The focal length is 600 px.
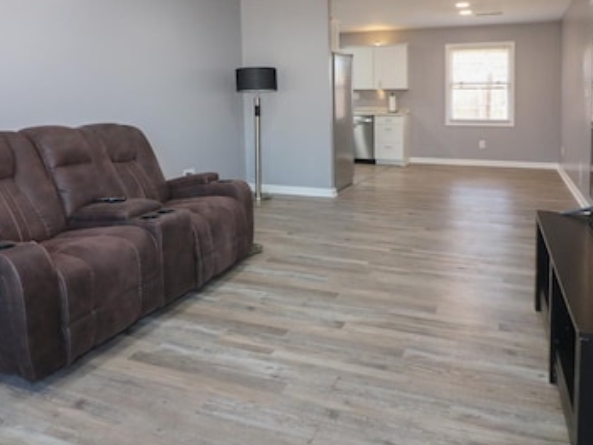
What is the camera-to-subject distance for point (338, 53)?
6912 millimetres

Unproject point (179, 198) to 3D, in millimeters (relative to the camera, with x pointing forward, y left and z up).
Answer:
(4182, 824, 165)

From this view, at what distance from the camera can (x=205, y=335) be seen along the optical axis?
293 cm

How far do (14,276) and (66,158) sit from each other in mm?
1399

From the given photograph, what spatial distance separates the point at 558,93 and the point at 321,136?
4508 mm

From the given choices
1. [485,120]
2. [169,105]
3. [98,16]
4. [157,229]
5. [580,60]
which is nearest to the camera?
[157,229]

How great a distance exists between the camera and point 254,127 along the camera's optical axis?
697 cm

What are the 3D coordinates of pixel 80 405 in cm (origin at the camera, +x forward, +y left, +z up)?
(224, 83, -70)

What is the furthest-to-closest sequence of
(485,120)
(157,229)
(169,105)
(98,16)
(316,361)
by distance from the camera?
(485,120)
(169,105)
(98,16)
(157,229)
(316,361)

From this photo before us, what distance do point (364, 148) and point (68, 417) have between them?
8299 millimetres

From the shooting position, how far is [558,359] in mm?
2246

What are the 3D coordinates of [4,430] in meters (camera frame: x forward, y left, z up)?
(2.06, 1.03, -0.73)

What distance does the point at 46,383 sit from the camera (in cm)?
242

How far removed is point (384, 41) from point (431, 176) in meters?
2.91

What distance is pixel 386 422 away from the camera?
2.13 meters

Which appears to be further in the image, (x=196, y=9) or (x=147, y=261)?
(x=196, y=9)

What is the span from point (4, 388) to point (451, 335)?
201 centimetres

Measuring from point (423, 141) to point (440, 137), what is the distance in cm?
28

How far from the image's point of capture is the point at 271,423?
6.96ft

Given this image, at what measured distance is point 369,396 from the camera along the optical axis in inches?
91.3

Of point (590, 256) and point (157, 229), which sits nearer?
point (590, 256)

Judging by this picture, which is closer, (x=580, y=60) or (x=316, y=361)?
(x=316, y=361)

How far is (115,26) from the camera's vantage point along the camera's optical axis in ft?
15.6
